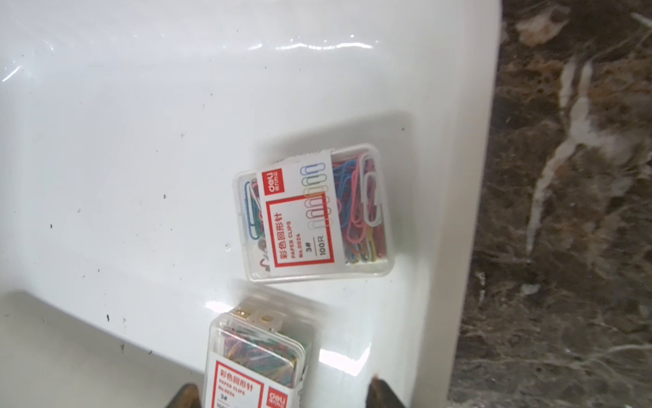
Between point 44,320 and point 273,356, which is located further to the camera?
point 44,320

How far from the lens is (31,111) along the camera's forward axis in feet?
0.72

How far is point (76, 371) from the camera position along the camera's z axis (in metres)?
0.20

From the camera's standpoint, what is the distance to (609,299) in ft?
0.45

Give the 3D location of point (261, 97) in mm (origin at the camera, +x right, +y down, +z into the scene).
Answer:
(-35, -52, 165)

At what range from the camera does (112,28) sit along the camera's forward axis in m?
0.18

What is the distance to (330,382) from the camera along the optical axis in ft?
0.54

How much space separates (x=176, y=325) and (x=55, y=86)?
18.5 cm

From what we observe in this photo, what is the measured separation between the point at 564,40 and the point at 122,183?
237 mm

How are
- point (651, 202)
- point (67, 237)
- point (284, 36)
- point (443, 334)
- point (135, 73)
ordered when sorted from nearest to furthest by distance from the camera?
1. point (443, 334)
2. point (651, 202)
3. point (284, 36)
4. point (135, 73)
5. point (67, 237)

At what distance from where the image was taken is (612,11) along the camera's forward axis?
135 millimetres

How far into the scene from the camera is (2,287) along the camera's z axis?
0.23 m

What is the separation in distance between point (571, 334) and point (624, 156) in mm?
67

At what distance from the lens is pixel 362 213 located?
137 millimetres

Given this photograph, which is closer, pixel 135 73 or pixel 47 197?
pixel 135 73

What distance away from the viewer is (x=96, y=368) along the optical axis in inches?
7.81

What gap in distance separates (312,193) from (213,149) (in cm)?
7.4

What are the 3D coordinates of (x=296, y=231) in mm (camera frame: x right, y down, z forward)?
(-14, 12, 138)

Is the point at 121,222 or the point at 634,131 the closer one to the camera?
the point at 634,131

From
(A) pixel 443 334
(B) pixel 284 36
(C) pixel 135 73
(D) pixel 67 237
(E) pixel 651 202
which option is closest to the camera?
(A) pixel 443 334

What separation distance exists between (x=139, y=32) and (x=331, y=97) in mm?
123

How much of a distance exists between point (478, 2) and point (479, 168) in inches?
1.38

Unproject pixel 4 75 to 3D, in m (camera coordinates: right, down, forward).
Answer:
(-0.249, -0.094, 0.217)
